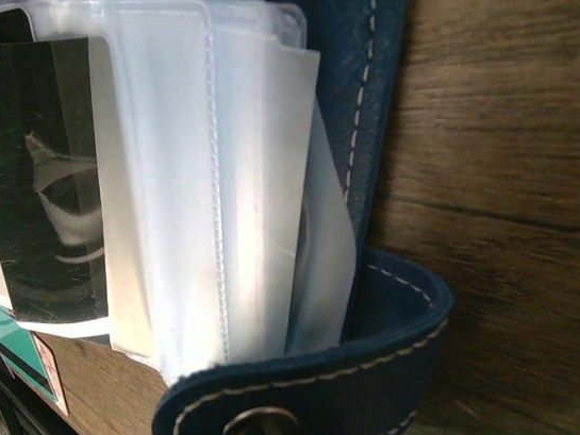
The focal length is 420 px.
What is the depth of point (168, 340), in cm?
10.1
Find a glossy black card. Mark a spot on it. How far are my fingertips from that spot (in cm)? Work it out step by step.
Where the fingertips would meet: pixel (249, 405), depth ≈ 9.5 cm
Glossy black card: pixel (33, 169), depth ≈ 11.0 cm
Ahead = object depth − fingertip depth = 11.0 − 9.5 = 1.5 cm
Right of the fingertips ≈ -5.8 cm
Down from the fingertips ≈ -5.7 cm
Total distance = √(ahead² + right² + down²) = √(1.5² + (-5.8)² + (-5.7)²) = 8.3 cm
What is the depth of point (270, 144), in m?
0.07
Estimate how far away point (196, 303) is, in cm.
8.8
